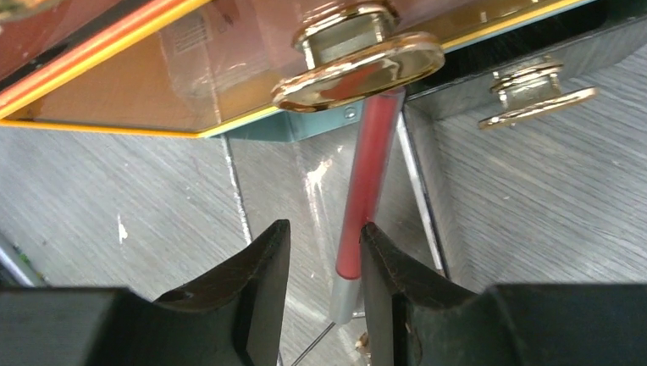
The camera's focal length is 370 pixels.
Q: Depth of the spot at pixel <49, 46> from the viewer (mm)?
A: Close to 66 mm.
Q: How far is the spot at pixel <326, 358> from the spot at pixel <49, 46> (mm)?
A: Around 207 mm, point to point.
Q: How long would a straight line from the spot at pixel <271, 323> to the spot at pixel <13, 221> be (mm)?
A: It's about 378 mm.
